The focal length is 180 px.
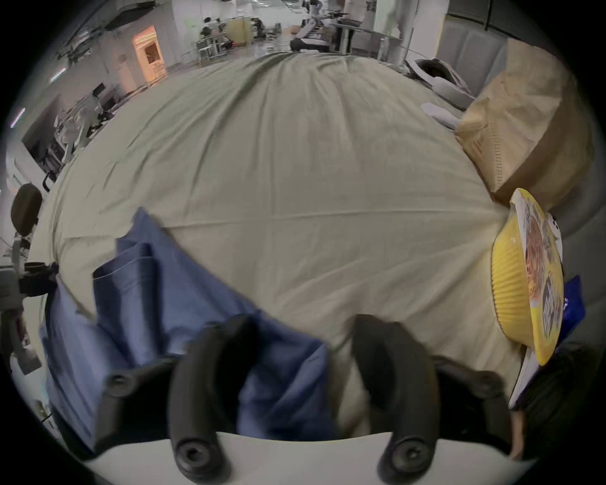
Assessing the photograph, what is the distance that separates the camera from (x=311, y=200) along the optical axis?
13.4cm

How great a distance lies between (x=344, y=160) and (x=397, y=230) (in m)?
0.079

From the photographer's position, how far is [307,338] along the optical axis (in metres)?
0.097

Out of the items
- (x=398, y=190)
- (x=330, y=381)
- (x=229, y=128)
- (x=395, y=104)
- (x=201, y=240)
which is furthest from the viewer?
(x=395, y=104)

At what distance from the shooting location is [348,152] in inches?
6.19

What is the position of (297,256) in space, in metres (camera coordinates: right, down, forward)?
(-0.004, 0.009, 0.117)

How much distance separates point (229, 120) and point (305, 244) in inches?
7.61

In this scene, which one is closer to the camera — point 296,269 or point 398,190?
point 296,269

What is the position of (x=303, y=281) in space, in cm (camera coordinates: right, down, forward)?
(0.0, 2.4, 11.2)

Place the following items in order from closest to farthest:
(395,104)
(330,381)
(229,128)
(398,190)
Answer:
(330,381)
(398,190)
(229,128)
(395,104)

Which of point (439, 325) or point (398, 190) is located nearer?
point (439, 325)

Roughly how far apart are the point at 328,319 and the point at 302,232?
0.060 metres

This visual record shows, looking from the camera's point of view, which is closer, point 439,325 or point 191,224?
point 439,325

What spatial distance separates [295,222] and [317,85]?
0.922ft

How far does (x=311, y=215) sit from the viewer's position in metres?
0.129

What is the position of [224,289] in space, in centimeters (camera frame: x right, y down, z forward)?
(-5.0, 2.9, 10.5)

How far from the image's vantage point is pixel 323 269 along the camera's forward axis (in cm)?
11.5

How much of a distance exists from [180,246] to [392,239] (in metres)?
0.162

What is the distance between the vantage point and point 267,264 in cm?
11.5

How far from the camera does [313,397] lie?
8.0cm

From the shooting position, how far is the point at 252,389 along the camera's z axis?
8.3 cm

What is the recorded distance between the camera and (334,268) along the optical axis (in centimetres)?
11.5

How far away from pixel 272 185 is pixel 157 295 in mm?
125
